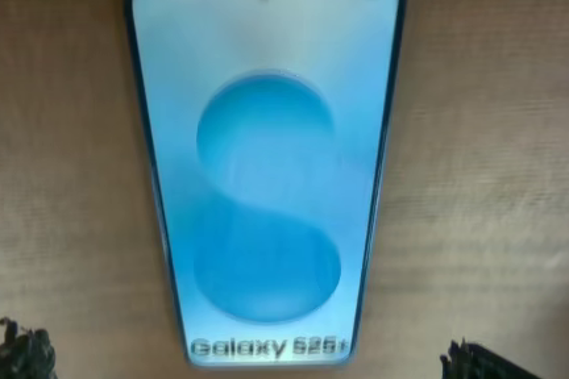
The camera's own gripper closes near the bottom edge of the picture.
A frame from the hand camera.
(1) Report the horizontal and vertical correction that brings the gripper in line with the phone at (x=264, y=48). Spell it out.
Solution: Zero centimetres right and six centimetres up.
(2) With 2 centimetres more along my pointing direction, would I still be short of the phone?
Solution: Yes.
